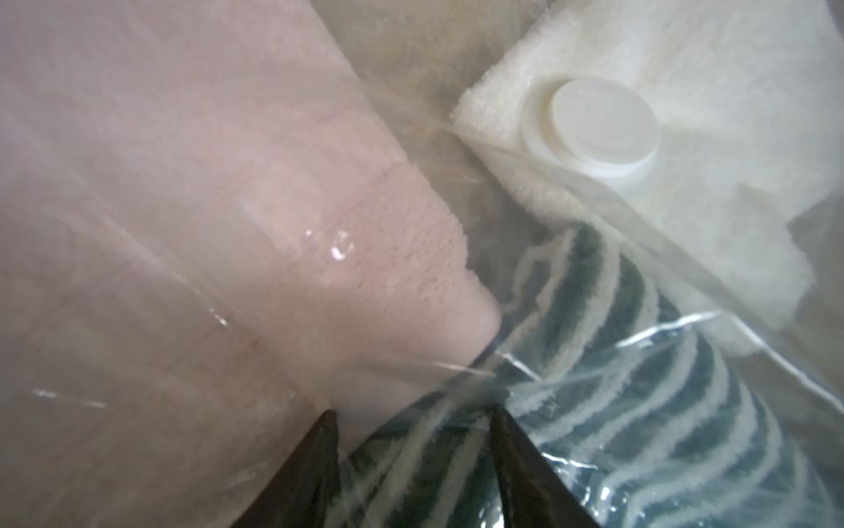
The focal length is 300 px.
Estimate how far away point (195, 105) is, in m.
0.072
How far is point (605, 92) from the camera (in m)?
0.109
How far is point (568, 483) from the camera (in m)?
0.100
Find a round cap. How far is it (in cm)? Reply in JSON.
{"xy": [605, 125], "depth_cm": 10.6}
